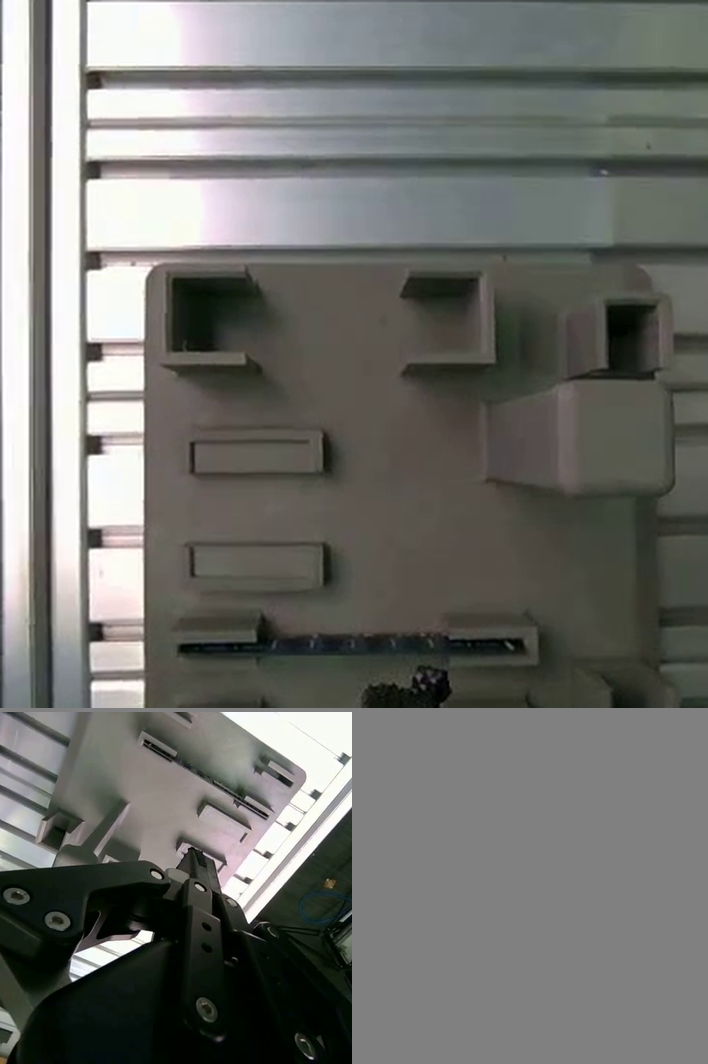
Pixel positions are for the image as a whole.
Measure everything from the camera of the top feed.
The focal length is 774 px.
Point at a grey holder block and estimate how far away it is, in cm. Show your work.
Location: (376, 504)
Edges: (144, 514), (656, 514)
Span in pixels = 656 - 144 = 512 px
True span: about 21.7 cm
Depth = focal length * true span / span in pixels = 774 * 21.7 / 512 = 32.8 cm
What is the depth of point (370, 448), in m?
0.325
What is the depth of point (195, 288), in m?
0.309
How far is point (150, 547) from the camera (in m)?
0.321
